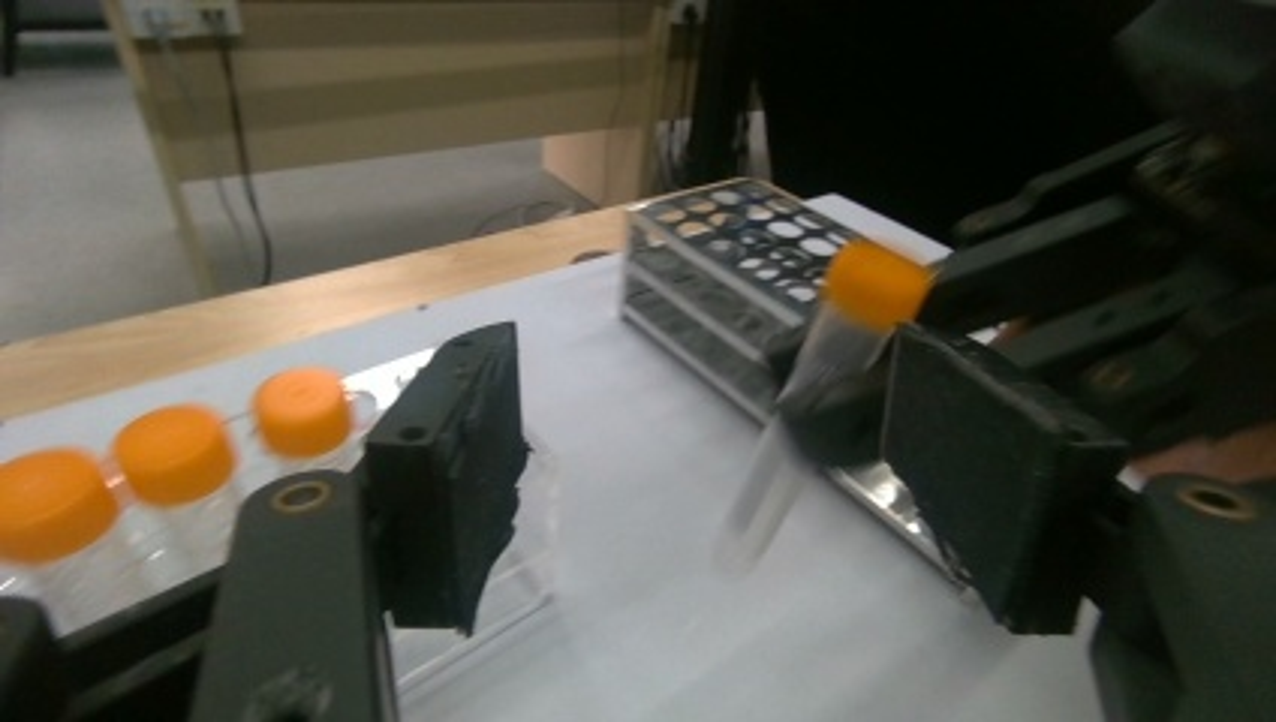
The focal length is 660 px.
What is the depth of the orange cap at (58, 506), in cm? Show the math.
Real size ≈ 2.1 cm
Edges: (58, 449), (58, 558)
Apparent size = 558 - 449 = 109 px
Distance from the camera = focal length × real size / apparent size = 660 × 2.1 / 109 = 12.7 cm
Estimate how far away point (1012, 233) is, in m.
0.171
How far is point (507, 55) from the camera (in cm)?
149.1
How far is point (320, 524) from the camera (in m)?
0.069
